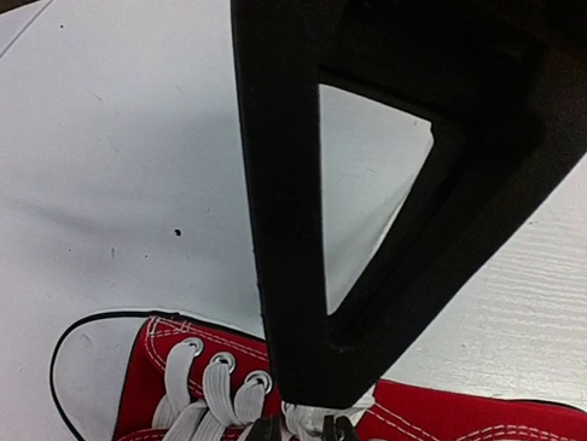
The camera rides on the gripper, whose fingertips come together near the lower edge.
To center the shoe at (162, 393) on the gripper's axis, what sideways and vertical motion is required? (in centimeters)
left by 5.6 centimeters and down by 3.5 centimeters
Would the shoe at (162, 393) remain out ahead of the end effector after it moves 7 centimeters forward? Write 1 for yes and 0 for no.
0
